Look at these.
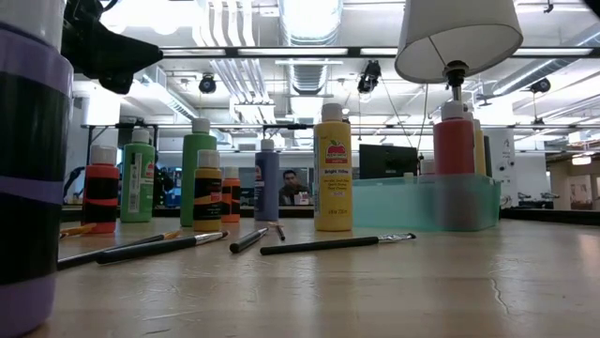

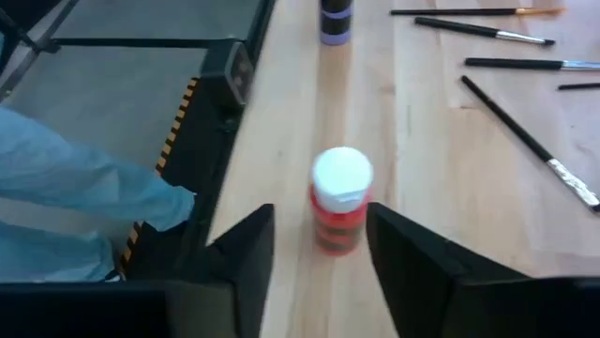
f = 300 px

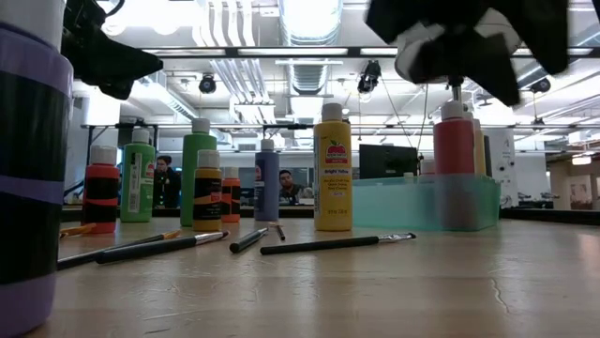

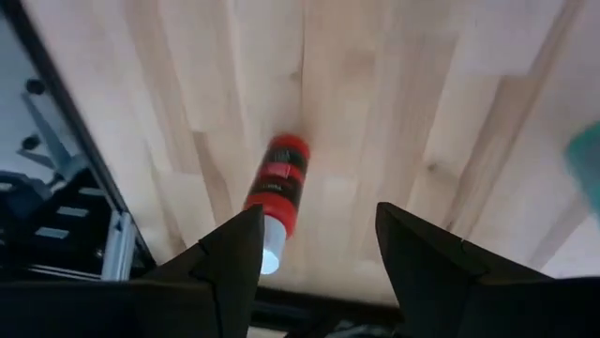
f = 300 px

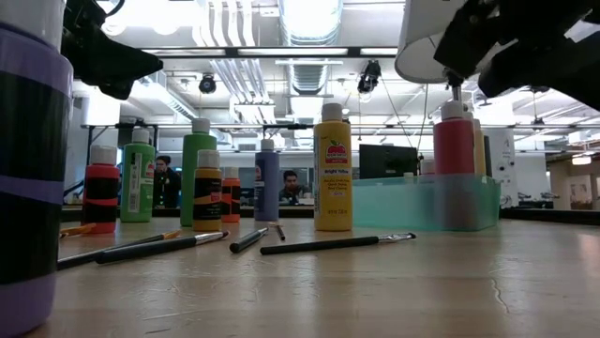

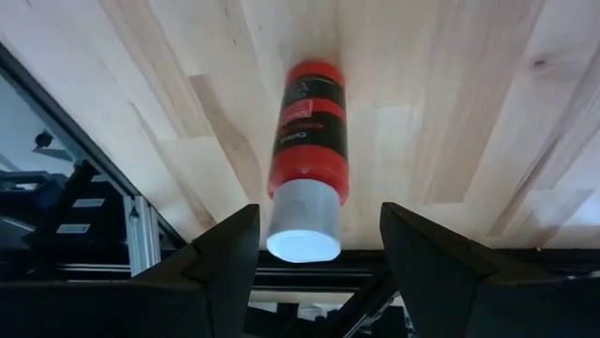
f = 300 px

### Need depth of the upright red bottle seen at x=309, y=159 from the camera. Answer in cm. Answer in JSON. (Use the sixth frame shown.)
{"estimate_cm": 12.1}

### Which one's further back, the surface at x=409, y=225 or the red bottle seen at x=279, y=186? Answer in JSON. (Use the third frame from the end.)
{"estimate": "red bottle seen at x=279, y=186"}

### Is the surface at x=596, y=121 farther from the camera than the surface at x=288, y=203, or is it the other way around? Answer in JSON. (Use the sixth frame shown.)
{"estimate": "surface at x=596, y=121"}

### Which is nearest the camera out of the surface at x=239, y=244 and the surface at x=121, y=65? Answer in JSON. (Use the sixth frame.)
{"estimate": "surface at x=239, y=244"}

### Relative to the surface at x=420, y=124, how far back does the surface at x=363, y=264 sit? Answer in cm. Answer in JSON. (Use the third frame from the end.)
{"estimate_cm": 10.9}

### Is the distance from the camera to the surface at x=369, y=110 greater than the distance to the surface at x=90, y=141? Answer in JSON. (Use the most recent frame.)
{"estimate": false}

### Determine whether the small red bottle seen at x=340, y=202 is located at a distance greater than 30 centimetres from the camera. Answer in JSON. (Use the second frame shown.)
{"estimate": false}

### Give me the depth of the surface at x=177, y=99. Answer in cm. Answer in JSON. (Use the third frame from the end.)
{"estimate_cm": 22.5}

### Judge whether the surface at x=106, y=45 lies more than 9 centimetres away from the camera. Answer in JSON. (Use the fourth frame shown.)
{"estimate": true}

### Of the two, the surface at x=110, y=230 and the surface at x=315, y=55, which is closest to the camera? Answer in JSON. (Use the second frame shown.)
{"estimate": "surface at x=315, y=55"}

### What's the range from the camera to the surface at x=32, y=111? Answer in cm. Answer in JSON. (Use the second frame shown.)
{"estimate_cm": 153.1}

